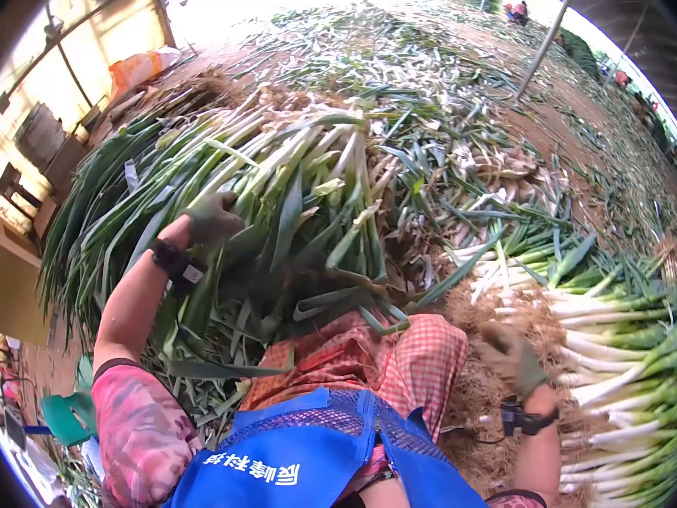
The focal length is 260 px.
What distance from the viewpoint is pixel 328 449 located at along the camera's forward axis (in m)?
0.187

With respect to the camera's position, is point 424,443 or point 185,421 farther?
point 424,443

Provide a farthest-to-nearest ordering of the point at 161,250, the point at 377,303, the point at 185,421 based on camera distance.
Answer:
1. the point at 377,303
2. the point at 161,250
3. the point at 185,421

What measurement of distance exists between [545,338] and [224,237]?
67.5 centimetres

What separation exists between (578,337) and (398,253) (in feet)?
2.358

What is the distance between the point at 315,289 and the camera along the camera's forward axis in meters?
0.582

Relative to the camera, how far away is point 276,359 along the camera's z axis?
53.1cm

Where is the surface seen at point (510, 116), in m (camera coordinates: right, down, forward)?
(1.254, -1.029, 1.411)

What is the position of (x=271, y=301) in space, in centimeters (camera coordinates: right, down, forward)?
(-13.2, 9.2, 49.7)

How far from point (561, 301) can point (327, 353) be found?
23.98 inches

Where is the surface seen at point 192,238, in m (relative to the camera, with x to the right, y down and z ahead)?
(-0.215, -0.024, 0.341)

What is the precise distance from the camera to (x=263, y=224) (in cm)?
48.5

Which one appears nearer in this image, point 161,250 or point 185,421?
point 185,421

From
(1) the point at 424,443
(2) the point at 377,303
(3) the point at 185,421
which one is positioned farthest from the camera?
(2) the point at 377,303

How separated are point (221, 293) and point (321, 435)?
13.81 inches

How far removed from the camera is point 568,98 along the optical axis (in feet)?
6.357

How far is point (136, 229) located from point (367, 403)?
1.939ft

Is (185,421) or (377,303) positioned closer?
(185,421)

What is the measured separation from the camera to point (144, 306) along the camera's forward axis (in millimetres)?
276

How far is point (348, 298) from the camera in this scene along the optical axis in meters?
0.577

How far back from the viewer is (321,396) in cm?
32.5

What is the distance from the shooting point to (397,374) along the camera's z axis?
0.474 m

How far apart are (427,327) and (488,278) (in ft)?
1.454
